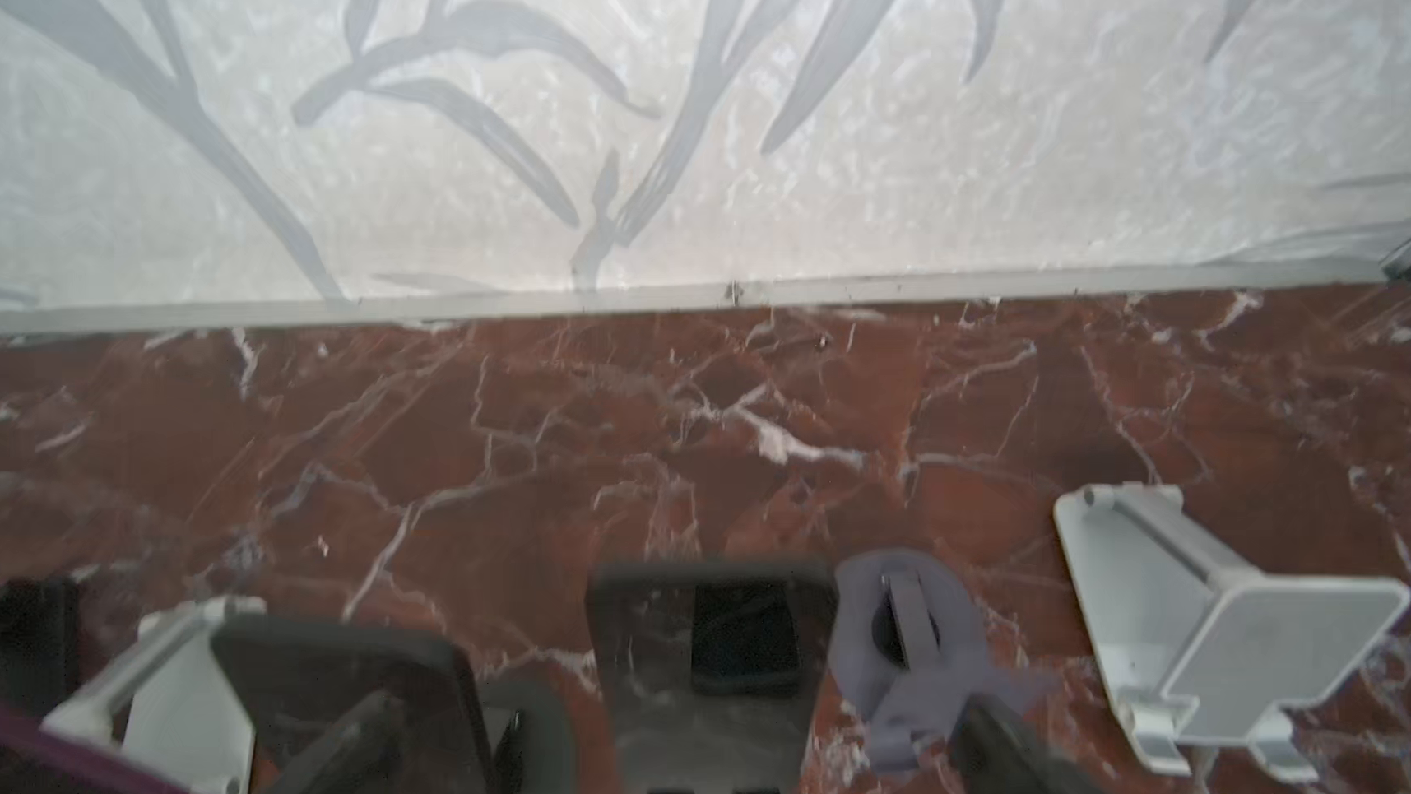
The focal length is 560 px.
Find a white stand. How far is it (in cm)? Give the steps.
Pixel: (1223, 643)
Opposite edges: (1143, 763), (1233, 551)
Size in the image = √((1233 - 1143)² + (763 - 551)²) = 230 px
Actual size ≈ 9.6 cm
Distance = focal length · actual size / size in the image = 560 · 9.6 / 230 = 23.4 cm
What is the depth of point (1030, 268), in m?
0.415
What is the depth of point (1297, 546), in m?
0.301
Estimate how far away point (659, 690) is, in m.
0.179
